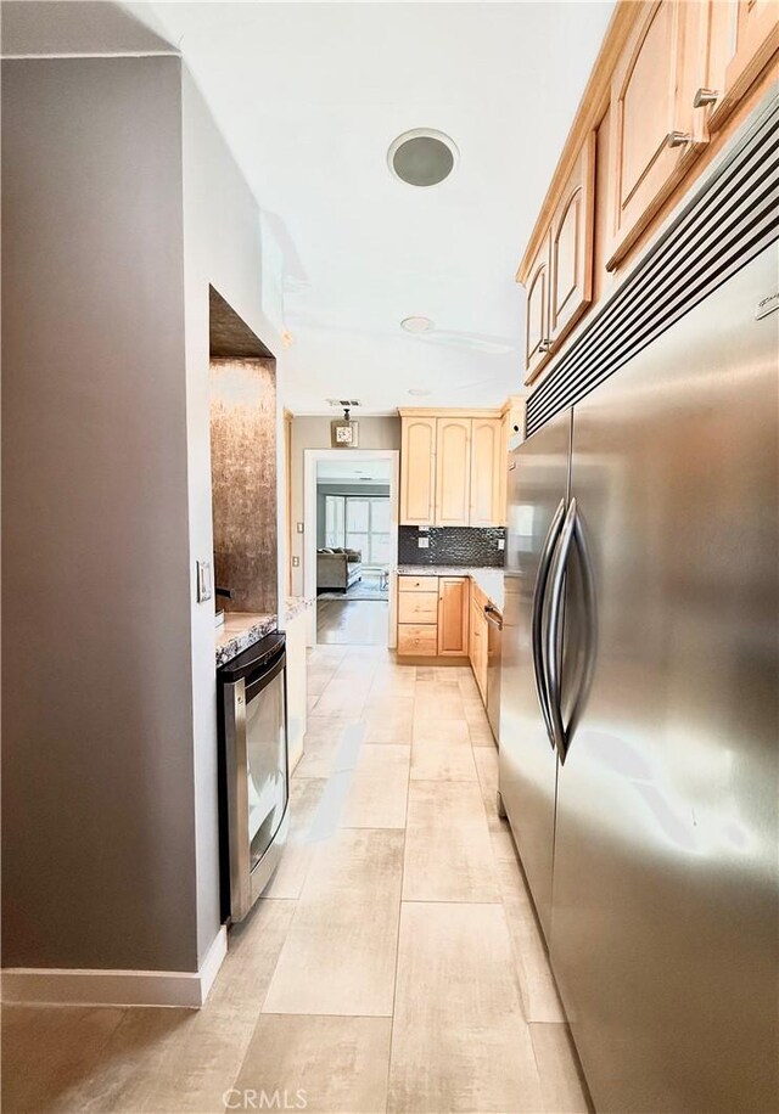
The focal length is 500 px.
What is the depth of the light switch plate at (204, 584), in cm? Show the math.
Endpoints: (203, 560), (204, 602)
True span ~ 12.2 cm
Span in pixels = sqrt((204 - 203)**2 + (602 - 560)**2) = 42 px
Depth = focal length * true span / span in pixels = 500 * 12.2 / 42 = 145.2 cm
